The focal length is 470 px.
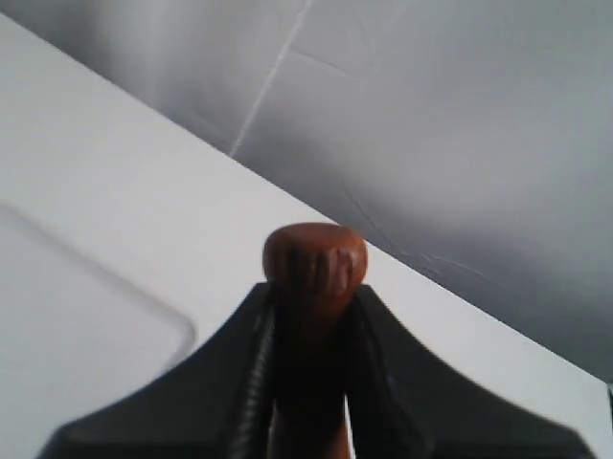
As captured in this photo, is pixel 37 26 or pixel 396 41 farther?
pixel 37 26

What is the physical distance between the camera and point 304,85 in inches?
25.79

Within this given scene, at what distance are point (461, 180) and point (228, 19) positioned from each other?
1.254ft

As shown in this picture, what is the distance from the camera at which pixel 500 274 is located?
0.68 metres

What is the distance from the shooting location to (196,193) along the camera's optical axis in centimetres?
61.7

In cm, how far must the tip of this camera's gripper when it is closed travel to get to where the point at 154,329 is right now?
36.4

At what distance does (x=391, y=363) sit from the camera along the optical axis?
7.8cm

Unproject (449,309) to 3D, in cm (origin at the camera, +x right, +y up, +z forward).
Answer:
(19.4, -13.4, 63.9)

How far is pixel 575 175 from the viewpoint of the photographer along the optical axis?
0.58m

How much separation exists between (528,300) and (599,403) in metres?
0.15

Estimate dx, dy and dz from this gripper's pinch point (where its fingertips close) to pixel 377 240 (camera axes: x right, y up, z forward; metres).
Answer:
(0.110, -0.014, 0.611)

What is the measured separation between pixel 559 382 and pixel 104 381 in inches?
21.44

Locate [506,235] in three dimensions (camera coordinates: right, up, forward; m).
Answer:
(0.274, -0.035, 0.651)

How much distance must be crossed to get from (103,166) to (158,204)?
0.278 feet

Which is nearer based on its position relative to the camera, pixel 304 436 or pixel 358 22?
pixel 304 436

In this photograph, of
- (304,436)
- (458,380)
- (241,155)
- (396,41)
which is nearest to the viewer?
(458,380)

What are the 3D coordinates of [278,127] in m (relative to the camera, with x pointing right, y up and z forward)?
(-0.041, 0.123, 0.701)

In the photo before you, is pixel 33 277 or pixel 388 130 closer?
pixel 33 277

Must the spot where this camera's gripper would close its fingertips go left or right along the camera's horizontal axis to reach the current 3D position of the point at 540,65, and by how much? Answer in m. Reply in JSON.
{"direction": "right", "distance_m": 0.265}

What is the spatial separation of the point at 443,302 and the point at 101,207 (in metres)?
0.45

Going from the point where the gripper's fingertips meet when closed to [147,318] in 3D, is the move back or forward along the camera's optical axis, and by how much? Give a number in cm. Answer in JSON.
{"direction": "forward", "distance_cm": 33.1}

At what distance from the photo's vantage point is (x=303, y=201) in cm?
74.6

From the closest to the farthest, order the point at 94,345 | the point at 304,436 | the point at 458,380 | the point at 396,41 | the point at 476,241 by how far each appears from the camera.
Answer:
the point at 458,380, the point at 304,436, the point at 94,345, the point at 396,41, the point at 476,241

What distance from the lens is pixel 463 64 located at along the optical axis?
1.873 feet

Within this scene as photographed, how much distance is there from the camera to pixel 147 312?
0.46 meters

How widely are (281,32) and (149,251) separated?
33.2 centimetres

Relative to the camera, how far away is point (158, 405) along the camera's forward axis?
6.3 centimetres
